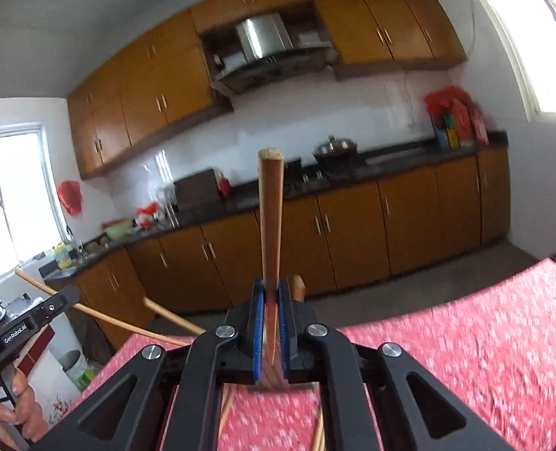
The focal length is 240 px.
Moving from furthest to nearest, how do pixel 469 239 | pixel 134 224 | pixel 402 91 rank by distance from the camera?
pixel 134 224 > pixel 402 91 > pixel 469 239

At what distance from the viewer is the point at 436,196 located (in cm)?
126.1

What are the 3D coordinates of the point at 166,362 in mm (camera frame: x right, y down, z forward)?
(-35, 43, 60)

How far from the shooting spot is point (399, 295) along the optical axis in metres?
1.32

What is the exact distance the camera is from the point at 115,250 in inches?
60.96

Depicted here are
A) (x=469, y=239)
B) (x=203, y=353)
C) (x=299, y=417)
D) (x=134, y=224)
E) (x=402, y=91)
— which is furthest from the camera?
(x=134, y=224)

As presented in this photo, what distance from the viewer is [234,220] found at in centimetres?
145.9

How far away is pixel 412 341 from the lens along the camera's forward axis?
34.9 cm

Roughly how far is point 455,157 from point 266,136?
4.655ft

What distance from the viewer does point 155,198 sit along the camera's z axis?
2118 millimetres

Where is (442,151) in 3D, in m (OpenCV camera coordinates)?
(1.176, -0.526, 1.350)

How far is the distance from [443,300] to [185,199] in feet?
6.90

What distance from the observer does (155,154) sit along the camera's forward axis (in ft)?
6.54

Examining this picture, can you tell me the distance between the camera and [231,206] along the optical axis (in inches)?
61.96

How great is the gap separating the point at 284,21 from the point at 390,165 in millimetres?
1410

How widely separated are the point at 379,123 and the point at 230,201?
1348 millimetres

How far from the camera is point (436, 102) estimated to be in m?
1.40

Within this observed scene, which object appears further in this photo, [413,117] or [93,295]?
[413,117]

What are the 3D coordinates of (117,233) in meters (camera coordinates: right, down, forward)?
(-1.503, 0.078, 1.879)

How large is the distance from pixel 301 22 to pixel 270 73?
2.199ft

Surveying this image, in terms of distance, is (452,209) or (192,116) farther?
(192,116)

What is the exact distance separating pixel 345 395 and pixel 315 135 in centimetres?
191.4

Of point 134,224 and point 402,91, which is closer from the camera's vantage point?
point 402,91
